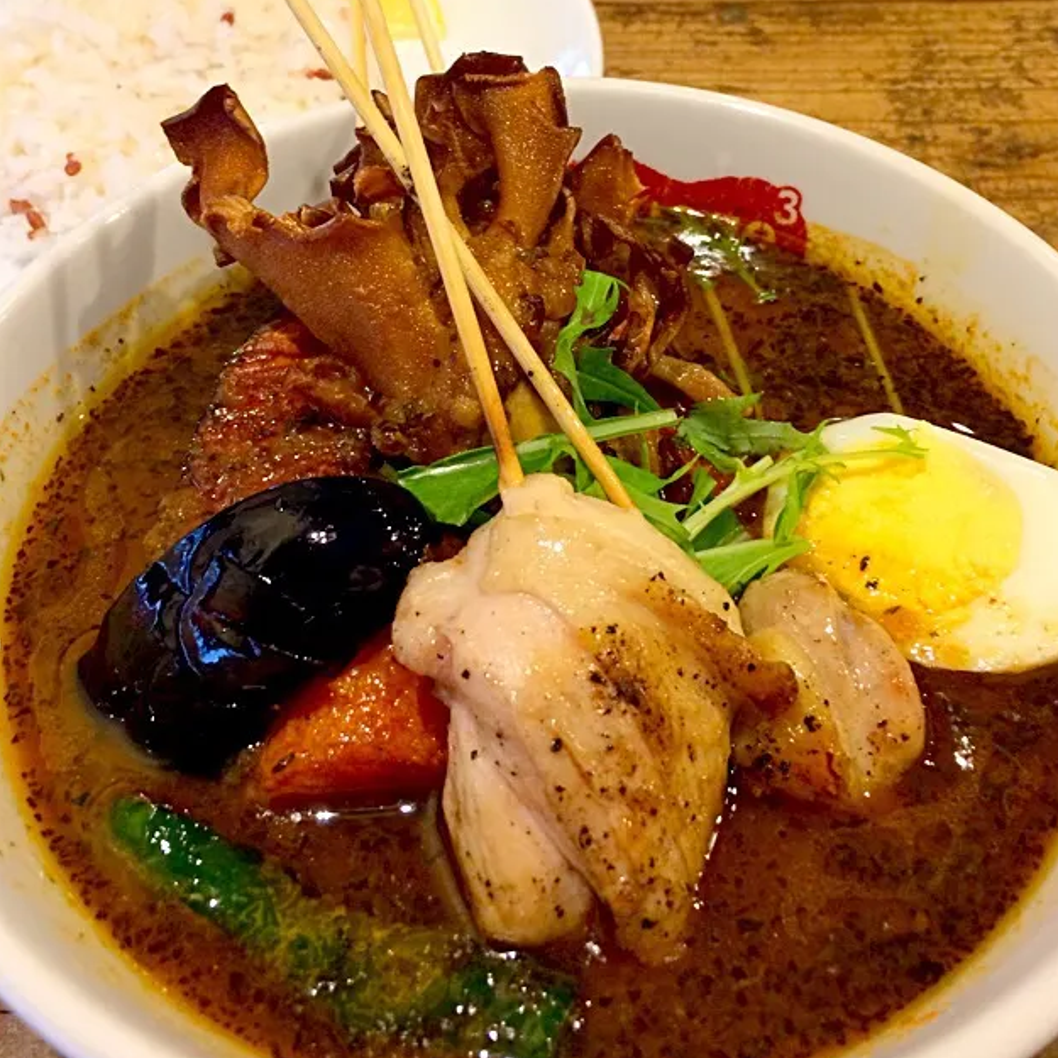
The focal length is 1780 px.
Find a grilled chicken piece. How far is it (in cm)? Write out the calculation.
Pixel: (581, 713)
Opposite edges: (547, 476), (635, 953)
Apparent size = √((635 − 547)² + (953 − 476)²) = 485 px
True size ≈ 7.0 cm
Distance = focal length × true size ÷ apparent size = 1780 × 7.0 ÷ 485 = 25.7 cm
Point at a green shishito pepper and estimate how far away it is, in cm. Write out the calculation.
Pixel: (358, 953)
Opposite edges: (110, 828), (557, 1052)
Apparent size = √((557 − 110)² + (1052 − 828)²) = 500 px
True size ≈ 7.2 cm
Distance = focal length × true size ÷ apparent size = 1780 × 7.2 ÷ 500 = 25.6 cm
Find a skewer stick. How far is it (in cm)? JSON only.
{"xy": [407, 119], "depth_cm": 27.8}
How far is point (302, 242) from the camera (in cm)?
30.4
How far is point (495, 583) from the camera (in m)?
0.26
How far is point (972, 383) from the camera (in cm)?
33.4
